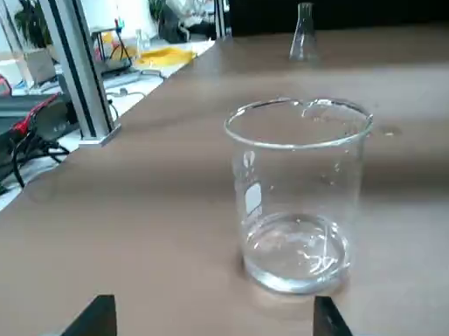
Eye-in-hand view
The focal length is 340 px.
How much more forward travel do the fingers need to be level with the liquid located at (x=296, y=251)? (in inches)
3.8 in forward.
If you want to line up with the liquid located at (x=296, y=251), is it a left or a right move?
Right, that's it.
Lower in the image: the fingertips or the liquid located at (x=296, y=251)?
In the image, the fingertips appear lower than the liquid located at (x=296, y=251).
